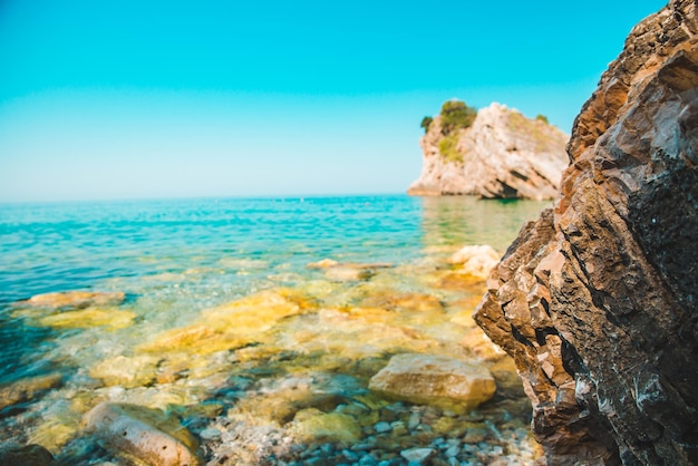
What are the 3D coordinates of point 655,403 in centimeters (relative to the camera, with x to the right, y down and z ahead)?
(186, 103, 250)

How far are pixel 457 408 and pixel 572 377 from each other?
2.69 meters

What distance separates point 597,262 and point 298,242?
2669 cm

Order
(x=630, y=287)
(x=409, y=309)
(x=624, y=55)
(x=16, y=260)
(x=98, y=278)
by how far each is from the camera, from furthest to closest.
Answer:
(x=16, y=260), (x=98, y=278), (x=409, y=309), (x=624, y=55), (x=630, y=287)

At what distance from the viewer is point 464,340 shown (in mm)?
8969

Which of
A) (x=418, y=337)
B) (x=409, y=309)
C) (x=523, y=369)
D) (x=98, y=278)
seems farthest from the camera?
(x=98, y=278)

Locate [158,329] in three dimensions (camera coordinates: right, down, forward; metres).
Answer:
(-4.85, 2.46, 10.48)

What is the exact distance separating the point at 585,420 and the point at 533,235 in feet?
6.61

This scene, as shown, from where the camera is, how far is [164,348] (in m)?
9.09

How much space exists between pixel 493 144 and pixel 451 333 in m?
74.2

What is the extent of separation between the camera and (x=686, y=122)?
214 centimetres

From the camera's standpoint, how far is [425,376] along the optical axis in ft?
21.6

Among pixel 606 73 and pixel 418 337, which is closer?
pixel 606 73

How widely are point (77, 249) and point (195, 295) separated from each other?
65.5 feet

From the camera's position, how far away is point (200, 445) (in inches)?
213

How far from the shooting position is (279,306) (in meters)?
11.8

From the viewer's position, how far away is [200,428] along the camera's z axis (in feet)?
19.1

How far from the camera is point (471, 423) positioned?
5.79 m

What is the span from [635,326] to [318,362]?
6.27 m

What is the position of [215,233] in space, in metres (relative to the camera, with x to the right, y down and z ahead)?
(-12.51, 0.05, 38.62)

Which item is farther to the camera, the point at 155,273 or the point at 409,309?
the point at 155,273

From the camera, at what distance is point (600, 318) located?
3.02m

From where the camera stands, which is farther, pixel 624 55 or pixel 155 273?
pixel 155 273
